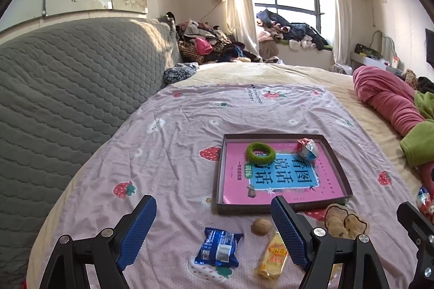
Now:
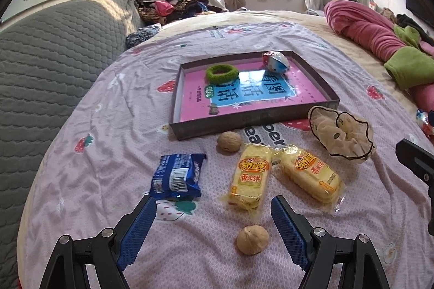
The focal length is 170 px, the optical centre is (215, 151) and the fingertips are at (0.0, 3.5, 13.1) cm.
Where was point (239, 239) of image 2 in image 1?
out of view
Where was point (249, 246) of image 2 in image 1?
out of view
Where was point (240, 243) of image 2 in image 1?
out of view
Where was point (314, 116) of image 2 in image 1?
[329, 213]
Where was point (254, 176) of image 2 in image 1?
[278, 259]
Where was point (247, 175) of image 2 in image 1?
[273, 257]
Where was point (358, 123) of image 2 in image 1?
[360, 223]
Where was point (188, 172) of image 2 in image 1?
[231, 249]
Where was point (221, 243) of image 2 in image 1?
out of view
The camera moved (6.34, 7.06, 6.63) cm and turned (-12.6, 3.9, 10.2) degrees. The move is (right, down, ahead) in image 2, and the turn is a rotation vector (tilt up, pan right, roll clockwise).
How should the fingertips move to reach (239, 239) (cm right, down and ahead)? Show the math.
In image 1: out of view, so can't triangulate
Depth by eye ~ 15.0 cm
Right of the camera ~ 2.4 cm
Down from the camera ~ 8.7 cm
From the fingertips = (right, down, depth) - fingertips = (2.4, 8.7, 15.0) - (0.0, 3.5, 13.1) = (2.4, 5.2, 1.9) cm
Between the fingers? no
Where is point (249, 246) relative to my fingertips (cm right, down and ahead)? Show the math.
In image 1: out of view, so can't triangulate
Depth by eye ~ 14.2 cm
Right of the camera ~ 3.3 cm
Down from the camera ~ 9.1 cm
From the fingertips = (right, down, depth) - fingertips = (3.3, 9.1, 14.2) - (0.0, 3.5, 13.1) = (3.3, 5.6, 1.1) cm
Between the fingers? no
